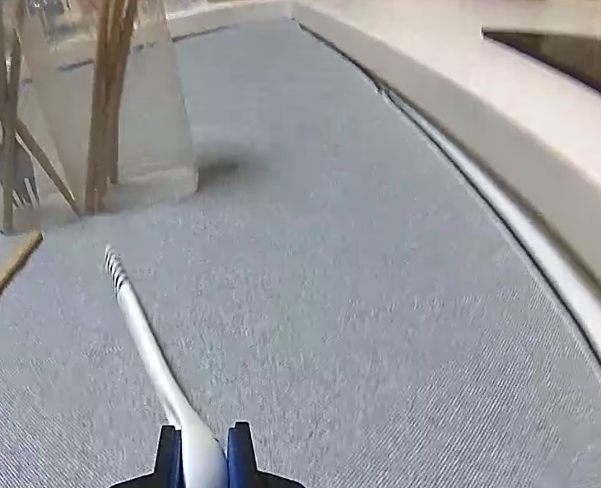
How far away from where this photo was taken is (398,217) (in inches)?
10.36

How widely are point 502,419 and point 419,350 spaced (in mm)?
43

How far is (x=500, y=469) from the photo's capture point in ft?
0.465

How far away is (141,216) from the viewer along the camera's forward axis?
11.41 inches

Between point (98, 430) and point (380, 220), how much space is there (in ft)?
0.564

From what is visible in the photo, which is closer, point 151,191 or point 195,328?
point 195,328

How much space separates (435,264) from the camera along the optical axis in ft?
0.752

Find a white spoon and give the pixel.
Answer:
[196, 464]

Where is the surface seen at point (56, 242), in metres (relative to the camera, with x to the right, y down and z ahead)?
(-0.145, -0.004, 0.279)

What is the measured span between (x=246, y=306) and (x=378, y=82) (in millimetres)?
296

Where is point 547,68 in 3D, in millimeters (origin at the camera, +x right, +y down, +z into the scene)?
(184, -131, 323)

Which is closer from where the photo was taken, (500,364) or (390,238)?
(500,364)

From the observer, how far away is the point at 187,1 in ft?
2.889

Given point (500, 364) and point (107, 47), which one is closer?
point (500, 364)

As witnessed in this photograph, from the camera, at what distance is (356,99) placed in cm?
41.1

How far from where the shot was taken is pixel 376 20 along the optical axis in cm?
48.1

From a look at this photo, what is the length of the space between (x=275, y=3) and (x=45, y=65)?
21.69 inches

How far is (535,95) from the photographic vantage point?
0.269 meters
